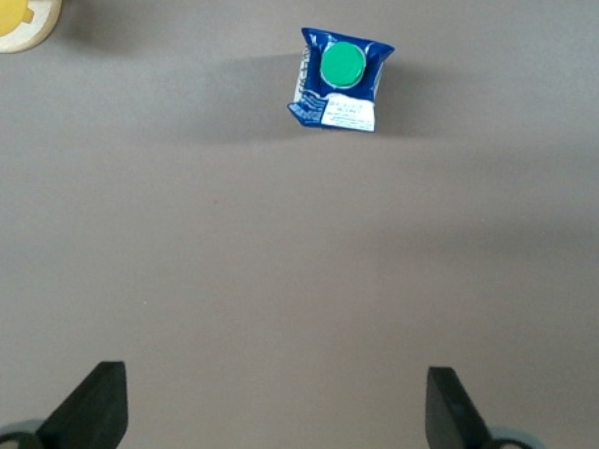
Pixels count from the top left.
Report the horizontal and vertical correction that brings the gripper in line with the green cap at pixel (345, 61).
Right by 3.6 cm; up by 14.5 cm.

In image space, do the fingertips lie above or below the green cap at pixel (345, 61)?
Below.

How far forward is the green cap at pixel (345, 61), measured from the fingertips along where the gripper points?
~21.6 cm.

